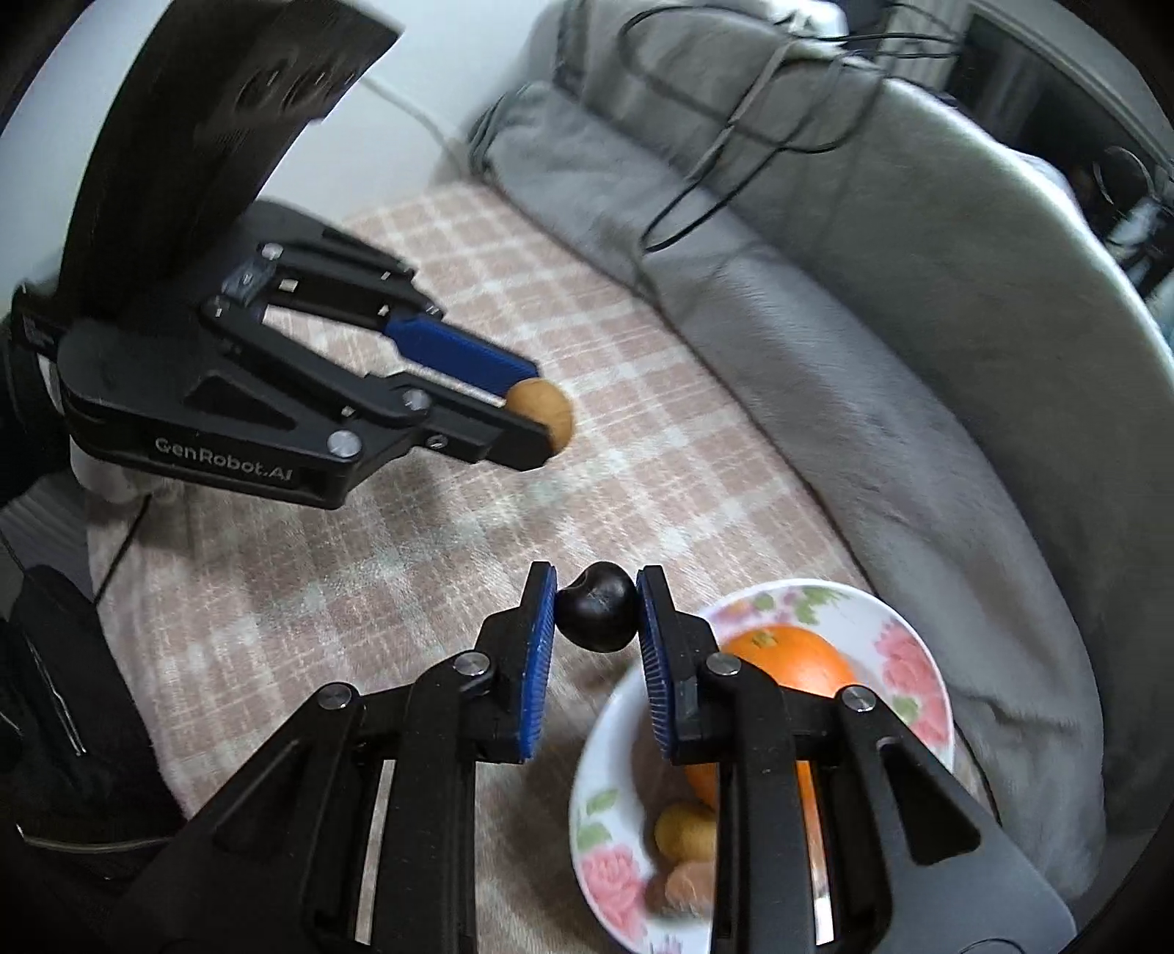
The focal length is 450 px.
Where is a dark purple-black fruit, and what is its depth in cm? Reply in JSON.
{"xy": [595, 605], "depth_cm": 10.8}
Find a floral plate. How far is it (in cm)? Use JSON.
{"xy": [918, 661], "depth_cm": 15.4}
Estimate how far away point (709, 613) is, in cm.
15.6
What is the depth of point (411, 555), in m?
0.186
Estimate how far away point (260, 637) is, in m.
0.151
